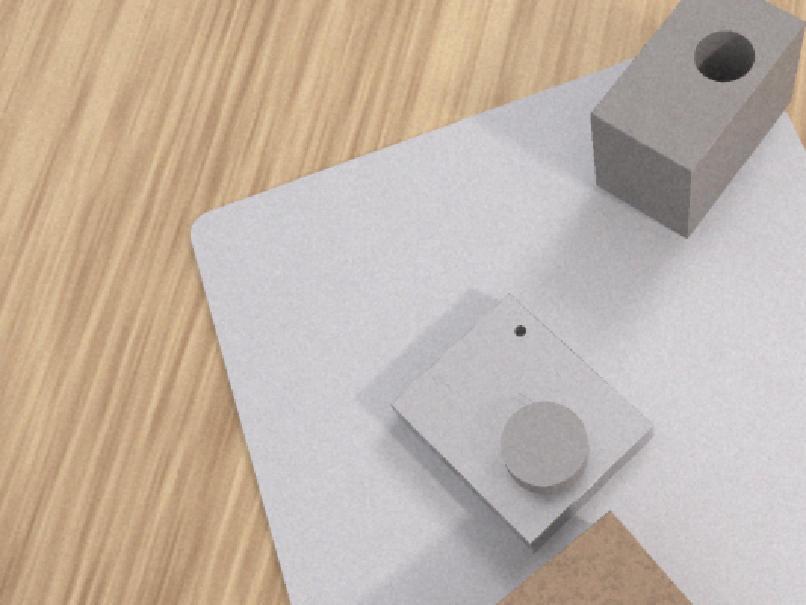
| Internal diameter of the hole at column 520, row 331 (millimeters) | 5 |
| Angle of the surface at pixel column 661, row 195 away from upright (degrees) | 0 |
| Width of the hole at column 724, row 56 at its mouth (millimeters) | 25 |
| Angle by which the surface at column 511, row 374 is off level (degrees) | 0 |
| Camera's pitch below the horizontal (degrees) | 64 |
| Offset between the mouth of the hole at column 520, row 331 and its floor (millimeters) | 8 |
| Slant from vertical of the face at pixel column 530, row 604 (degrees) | 90 |
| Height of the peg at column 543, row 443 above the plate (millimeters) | 13 |
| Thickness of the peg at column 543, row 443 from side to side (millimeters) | 36 |
